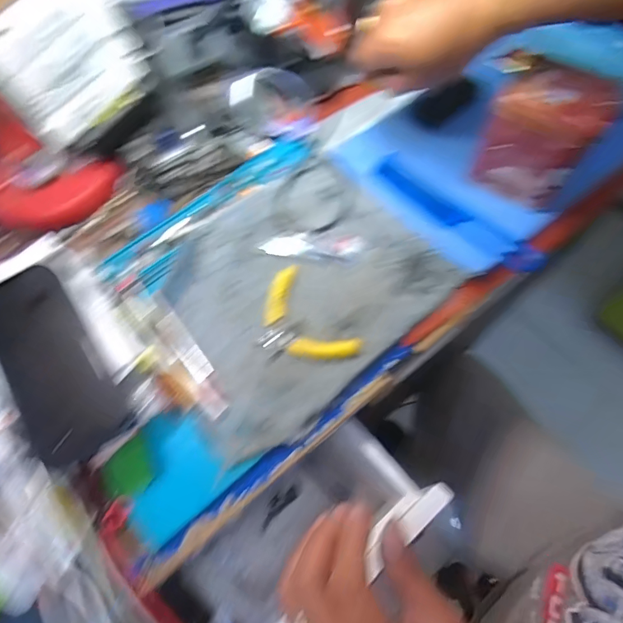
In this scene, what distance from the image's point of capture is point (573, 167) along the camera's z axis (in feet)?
1.313

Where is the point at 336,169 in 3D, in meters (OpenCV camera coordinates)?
(0.026, -0.151, 0.475)

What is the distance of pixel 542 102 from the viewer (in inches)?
15.01

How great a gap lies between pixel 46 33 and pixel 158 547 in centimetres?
43.0

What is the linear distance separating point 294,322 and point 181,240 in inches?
5.77

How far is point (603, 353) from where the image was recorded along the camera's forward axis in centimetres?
138.4

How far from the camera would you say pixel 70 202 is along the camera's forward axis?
1.500ft

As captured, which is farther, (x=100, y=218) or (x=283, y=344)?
(x=100, y=218)

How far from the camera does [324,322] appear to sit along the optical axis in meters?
0.399

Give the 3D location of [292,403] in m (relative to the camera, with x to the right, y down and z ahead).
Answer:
(-0.017, 0.079, 0.369)

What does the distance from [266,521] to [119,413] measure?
0.817 feet

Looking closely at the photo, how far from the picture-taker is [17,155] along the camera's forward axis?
430 mm

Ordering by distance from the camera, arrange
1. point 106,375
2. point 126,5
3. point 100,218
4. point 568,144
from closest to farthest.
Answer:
point 106,375 → point 568,144 → point 100,218 → point 126,5

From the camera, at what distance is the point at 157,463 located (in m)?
0.342

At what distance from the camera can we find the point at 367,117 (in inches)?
19.74

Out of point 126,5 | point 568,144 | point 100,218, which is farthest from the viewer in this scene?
point 126,5

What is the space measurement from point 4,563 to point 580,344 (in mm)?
1529

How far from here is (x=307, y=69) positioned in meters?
0.515

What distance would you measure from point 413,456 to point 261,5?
64.4 centimetres

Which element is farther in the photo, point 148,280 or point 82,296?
point 148,280

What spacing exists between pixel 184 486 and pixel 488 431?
1.668ft

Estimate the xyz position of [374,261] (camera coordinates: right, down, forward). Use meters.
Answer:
(0.061, -0.048, 0.429)

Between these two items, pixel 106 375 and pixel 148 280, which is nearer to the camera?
pixel 106 375
